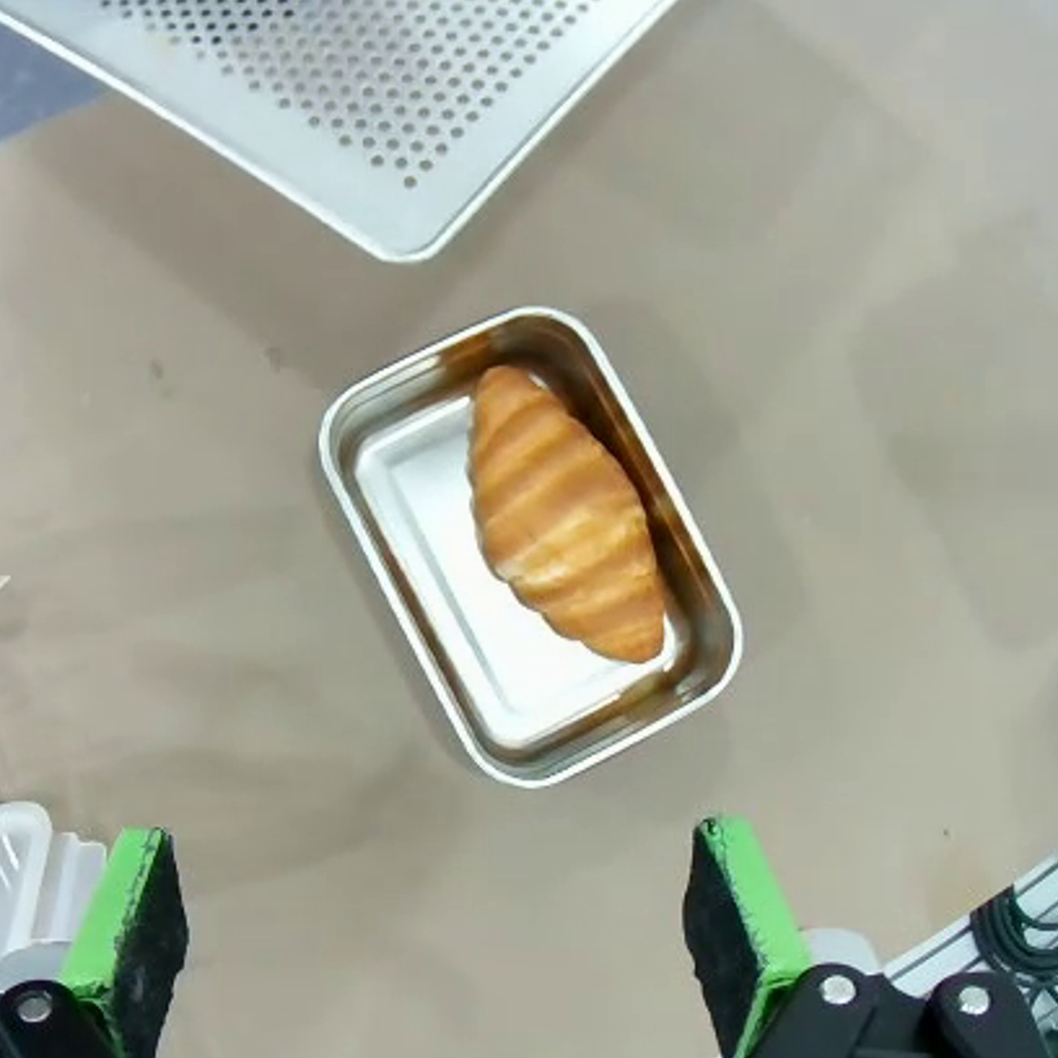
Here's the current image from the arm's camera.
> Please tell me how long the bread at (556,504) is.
around 12.1 centimeters
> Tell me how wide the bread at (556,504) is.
around 7.0 centimeters
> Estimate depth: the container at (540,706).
around 42.7 centimeters
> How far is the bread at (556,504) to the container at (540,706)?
around 9.7 centimeters
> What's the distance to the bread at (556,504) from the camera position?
around 39.0 centimeters
